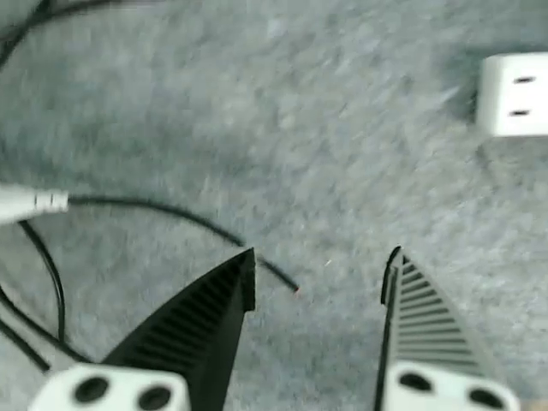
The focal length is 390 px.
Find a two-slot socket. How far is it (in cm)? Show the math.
Location: (515, 94)
Edge pixels: (511, 54), (511, 136)
Size in the image = 136 − 54 = 82 px
Real size ≈ 3.0 cm
Depth = focal length × real size / size in the image = 390 × 3.0 / 82 = 14.3 cm
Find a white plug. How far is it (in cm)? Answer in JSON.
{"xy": [34, 204], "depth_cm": 18.6}
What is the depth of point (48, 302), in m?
0.229
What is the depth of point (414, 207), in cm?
17.7
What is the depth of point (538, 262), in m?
0.176
